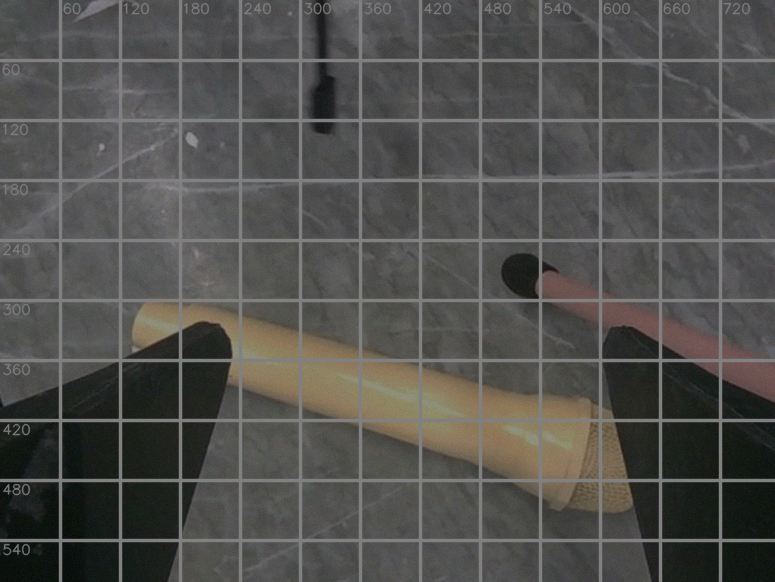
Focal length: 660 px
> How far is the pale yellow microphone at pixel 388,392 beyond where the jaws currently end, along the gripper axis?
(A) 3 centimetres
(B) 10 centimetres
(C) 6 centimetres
(C) 6 centimetres
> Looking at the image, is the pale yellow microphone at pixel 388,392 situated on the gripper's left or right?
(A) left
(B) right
(A) left
